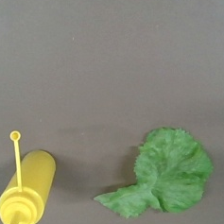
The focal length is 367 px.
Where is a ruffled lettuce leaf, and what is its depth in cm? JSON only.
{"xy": [166, 176], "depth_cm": 51.6}
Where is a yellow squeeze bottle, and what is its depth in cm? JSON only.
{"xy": [26, 190], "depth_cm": 38.0}
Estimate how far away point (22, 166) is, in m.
0.45
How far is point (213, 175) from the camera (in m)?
0.53
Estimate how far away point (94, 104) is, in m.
0.51
